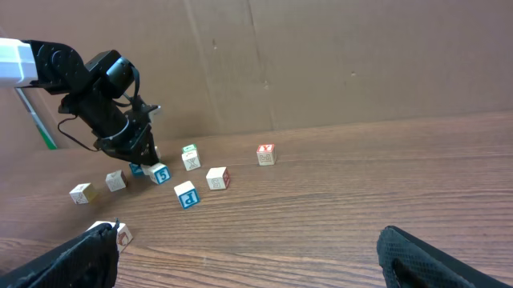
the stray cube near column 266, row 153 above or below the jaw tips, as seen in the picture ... Above.
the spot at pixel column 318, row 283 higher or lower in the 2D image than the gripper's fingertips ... Lower.
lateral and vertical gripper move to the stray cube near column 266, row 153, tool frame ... Right 0.020 metres, down 0.151 metres.
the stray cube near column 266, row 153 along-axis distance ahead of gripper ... 0.369 metres.
